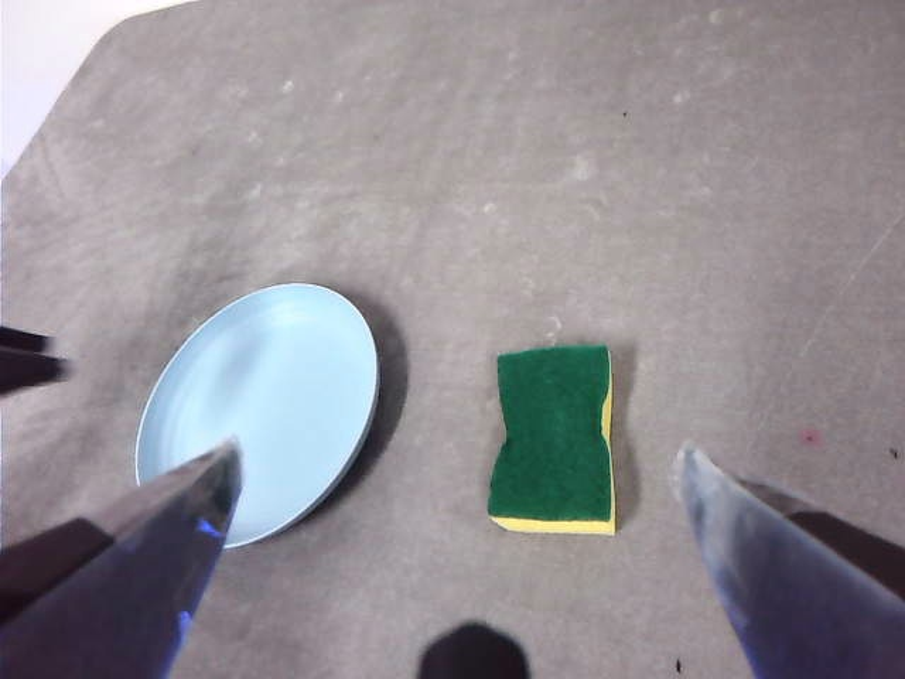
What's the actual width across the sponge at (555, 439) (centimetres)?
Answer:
Maybe 6.0 cm.
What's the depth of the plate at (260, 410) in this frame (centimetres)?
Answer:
Approximately 46.6 cm.
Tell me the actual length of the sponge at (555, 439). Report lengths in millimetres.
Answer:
close to 103 mm
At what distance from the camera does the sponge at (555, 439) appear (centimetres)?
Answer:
Looks like 34.7 cm.
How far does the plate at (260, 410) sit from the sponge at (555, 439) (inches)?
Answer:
Just about 9.1 in.
